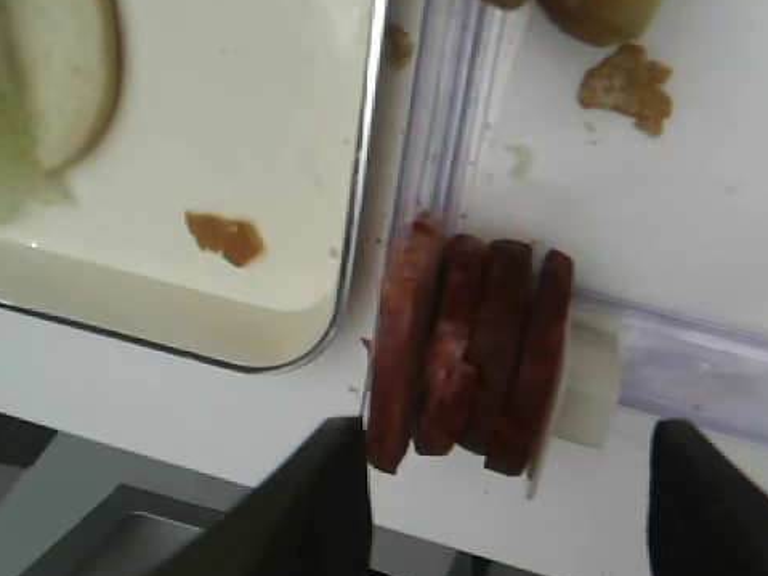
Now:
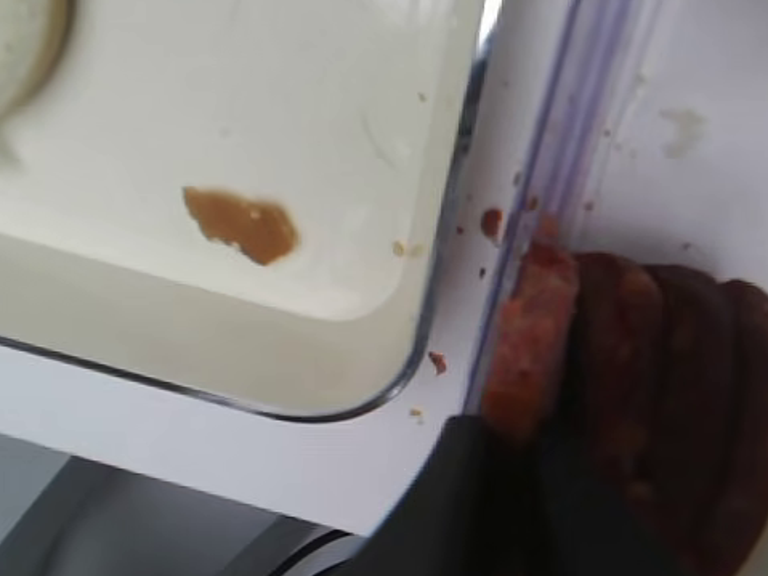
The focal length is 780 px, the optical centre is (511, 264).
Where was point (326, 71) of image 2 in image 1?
[282, 126]
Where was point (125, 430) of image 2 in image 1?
[133, 414]
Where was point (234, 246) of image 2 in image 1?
[219, 253]
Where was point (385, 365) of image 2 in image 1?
[319, 331]
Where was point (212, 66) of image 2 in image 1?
[208, 126]
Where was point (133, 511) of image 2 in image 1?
[137, 564]
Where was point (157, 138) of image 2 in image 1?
[169, 177]
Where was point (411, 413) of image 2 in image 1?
[349, 389]
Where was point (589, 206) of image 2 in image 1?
[464, 215]
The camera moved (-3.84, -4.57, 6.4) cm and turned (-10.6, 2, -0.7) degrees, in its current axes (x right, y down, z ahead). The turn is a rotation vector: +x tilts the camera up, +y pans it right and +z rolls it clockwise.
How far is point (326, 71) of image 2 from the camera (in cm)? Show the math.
In image 1: (282, 126)
Lens distortion: small
With the camera's turn undone = (282, 126) rotated by (10.6, -2, 0.7) degrees = (242, -35)
Shift in y = -35 - 71 = -106 px
Pixels from centre = -35 - 264 = -299 px
Depth = (focal length * move down - pixels from centre * move ahead) / shift = (780 * (-4.57) - (-299) * 6.4) / (-106) = (-3564.6 - (-1913.6)) / (-106) = -1651 / (-106) = 15.6 cm
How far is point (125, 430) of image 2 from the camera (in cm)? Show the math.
In image 1: (133, 414)
Lens distortion: small
With the camera's turn undone = (133, 414) rotated by (10.6, -2, 0.7) degrees = (105, 264)
Shift in y = 264 - 430 = -166 px
Pixels from centre = 264 - 264 = 0 px
Depth = (focal length * move down - pixels from centre * move ahead) / shift = (780 * (-4.57) - 0 * 6.4) / (-166) = (-3564.6 - 0) / (-166) = -3564.6 / (-166) = 21.5 cm
